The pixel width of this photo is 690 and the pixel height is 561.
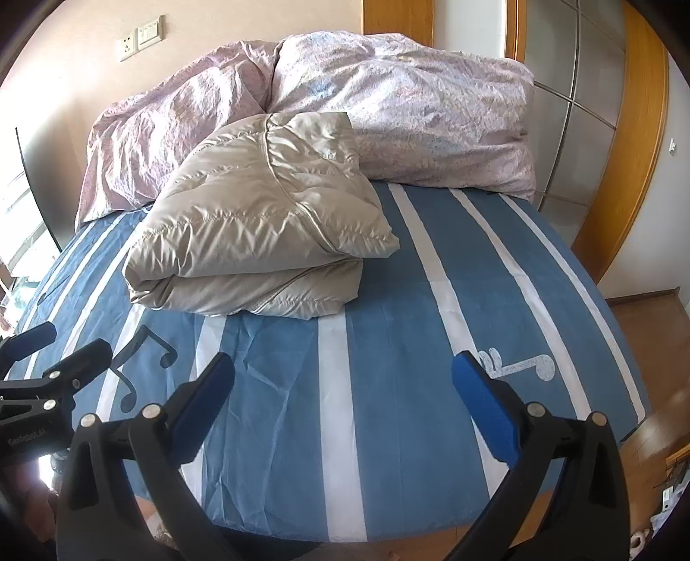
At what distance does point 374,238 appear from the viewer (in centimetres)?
23.6

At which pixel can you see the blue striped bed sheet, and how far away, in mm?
(431,324), 271 mm

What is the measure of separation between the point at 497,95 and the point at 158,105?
2.491 ft

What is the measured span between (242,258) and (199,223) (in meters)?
0.051

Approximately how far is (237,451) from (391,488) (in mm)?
131

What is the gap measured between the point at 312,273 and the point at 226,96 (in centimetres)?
44.2

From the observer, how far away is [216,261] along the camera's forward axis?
0.207m

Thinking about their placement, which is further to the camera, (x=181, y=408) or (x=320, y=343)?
(x=320, y=343)

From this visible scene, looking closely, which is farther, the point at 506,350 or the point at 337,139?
the point at 337,139

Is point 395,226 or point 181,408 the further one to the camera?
point 395,226

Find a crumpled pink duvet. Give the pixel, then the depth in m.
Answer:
(388, 108), 0.406 m

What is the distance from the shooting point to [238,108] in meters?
0.418

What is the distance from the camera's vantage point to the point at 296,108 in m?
0.448

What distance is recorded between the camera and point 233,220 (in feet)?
0.672

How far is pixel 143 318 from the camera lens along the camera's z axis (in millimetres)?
272

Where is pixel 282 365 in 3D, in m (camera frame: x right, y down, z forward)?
(-0.058, 0.079, 0.240)

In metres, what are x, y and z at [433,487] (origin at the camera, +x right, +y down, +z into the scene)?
(0.072, 0.165, 0.156)

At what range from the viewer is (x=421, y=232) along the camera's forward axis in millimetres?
385

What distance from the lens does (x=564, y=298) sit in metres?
0.289

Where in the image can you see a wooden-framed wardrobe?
[604,130]
